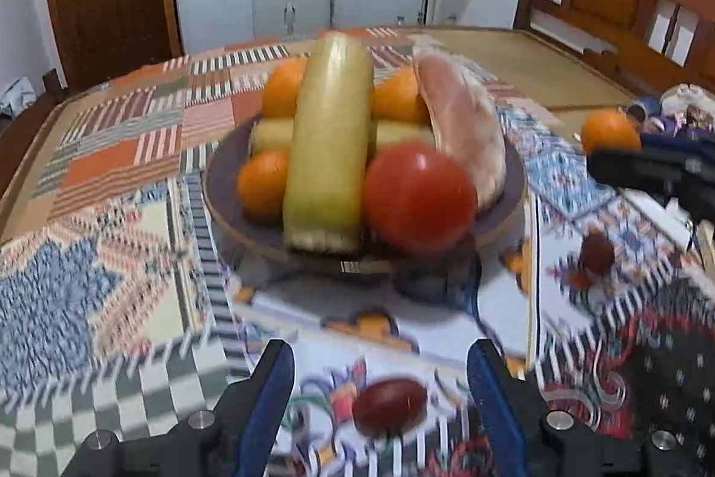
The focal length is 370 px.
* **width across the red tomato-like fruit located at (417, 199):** 4.8 cm
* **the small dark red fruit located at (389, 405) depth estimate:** 12.5 cm
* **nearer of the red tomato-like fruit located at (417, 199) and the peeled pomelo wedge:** The red tomato-like fruit
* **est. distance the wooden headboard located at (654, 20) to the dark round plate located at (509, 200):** 134.5 cm
